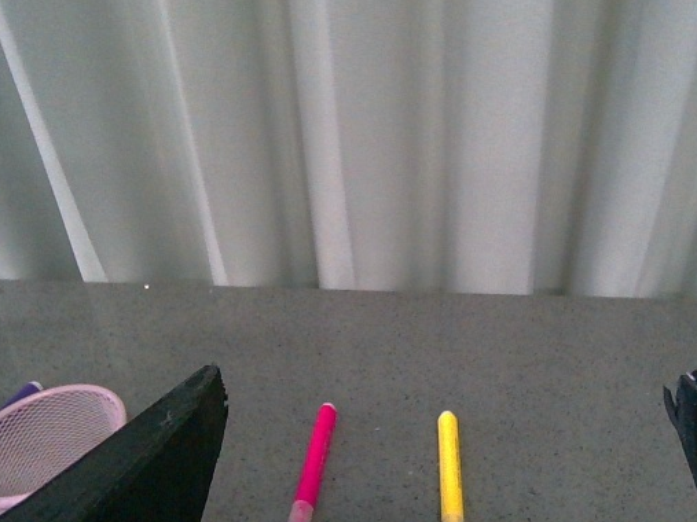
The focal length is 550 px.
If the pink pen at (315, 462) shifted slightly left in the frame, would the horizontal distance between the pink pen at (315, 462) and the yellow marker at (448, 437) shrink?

no

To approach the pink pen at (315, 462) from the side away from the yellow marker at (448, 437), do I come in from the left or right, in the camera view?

left

